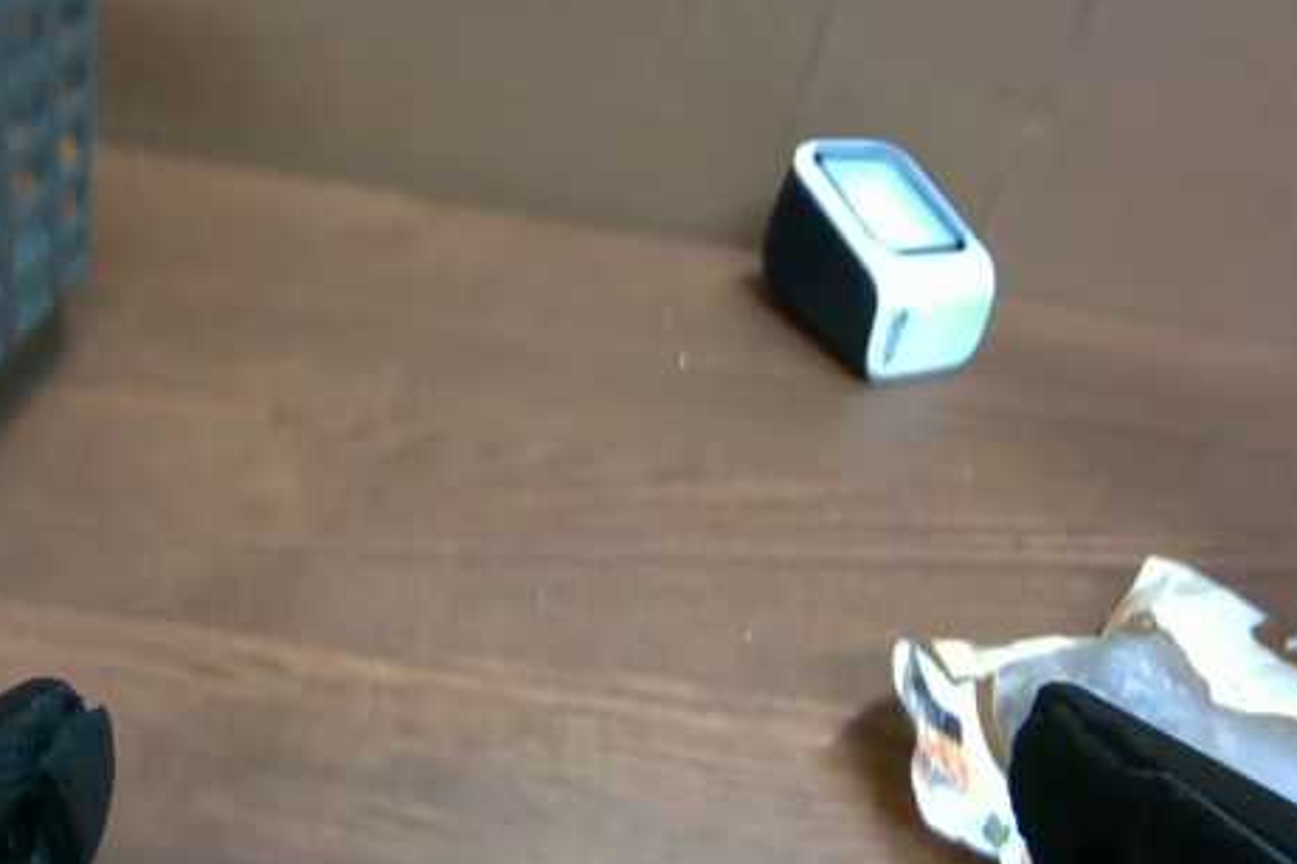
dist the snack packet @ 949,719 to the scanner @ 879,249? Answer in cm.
Close to 26.9 cm.
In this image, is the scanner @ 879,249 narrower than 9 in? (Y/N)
Y.
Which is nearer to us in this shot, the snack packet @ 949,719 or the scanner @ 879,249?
Going with the snack packet.
